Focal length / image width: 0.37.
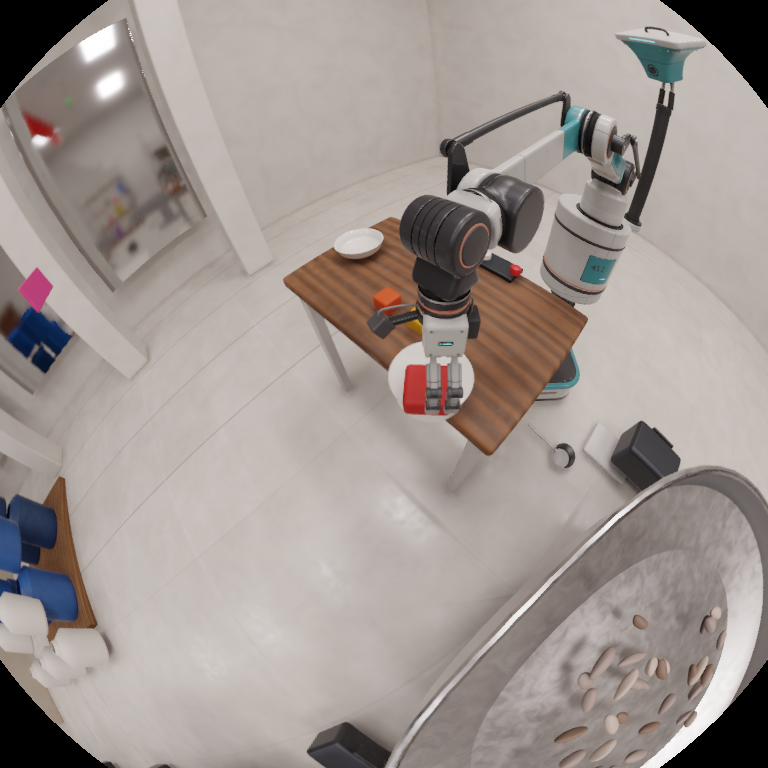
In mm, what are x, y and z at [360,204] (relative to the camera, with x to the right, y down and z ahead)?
(-281, -2144, 2932)

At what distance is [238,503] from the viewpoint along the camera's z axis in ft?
4.43

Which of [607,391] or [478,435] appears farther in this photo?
[607,391]

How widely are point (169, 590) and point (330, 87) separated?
16.365 ft

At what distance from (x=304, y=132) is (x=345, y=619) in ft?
14.37

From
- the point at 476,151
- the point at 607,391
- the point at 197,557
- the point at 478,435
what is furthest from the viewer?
the point at 476,151

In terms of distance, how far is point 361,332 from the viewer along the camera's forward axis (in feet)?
2.49

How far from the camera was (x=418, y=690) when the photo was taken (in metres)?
0.77

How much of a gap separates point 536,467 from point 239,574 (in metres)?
1.66

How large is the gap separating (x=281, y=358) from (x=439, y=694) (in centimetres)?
188.8

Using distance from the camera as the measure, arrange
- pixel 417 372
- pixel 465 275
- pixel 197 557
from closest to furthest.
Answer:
pixel 465 275 < pixel 417 372 < pixel 197 557

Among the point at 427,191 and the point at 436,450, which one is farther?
the point at 427,191

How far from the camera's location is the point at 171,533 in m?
1.26

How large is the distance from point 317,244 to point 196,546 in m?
2.71

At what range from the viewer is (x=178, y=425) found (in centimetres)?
166.1

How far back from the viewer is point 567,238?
2.416ft

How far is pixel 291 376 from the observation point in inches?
68.51

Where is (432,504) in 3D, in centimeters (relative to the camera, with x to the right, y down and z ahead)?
(23.1, 57.3, 126.0)

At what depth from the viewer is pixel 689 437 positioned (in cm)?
111.8

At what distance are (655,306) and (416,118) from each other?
13.698 feet

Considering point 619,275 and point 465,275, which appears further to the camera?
point 619,275

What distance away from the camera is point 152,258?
215.9 centimetres

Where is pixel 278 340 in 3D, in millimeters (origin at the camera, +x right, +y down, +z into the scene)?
(-751, -309, 1918)
